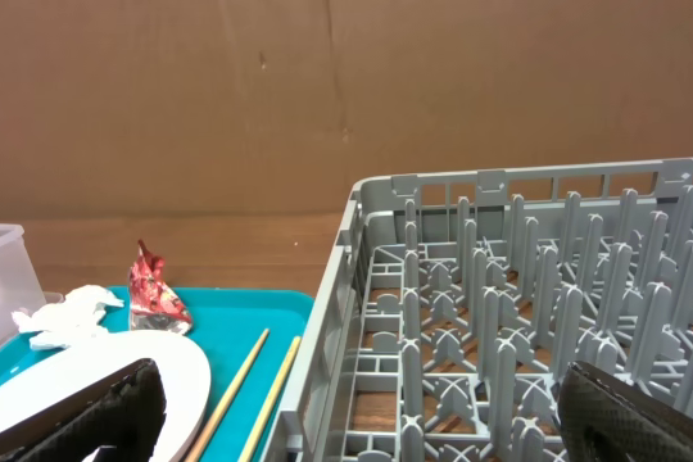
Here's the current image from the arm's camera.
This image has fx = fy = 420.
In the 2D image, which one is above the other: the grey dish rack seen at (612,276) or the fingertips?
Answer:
the grey dish rack seen at (612,276)
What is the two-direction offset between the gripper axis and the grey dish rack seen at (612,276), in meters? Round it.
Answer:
right by 0.19 m / down by 0.09 m
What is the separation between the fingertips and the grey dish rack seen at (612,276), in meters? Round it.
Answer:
0.29 m
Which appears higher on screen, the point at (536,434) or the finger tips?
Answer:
the finger tips
